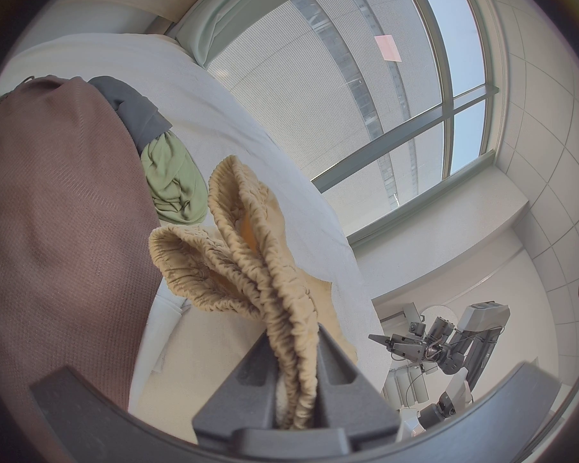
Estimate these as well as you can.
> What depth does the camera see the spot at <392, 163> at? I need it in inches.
57.3
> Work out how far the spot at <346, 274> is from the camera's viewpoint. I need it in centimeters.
80.1
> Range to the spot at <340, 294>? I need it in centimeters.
56.0
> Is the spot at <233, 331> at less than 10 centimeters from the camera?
no
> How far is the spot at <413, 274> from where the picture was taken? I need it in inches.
65.1
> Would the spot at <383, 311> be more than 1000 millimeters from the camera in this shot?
yes
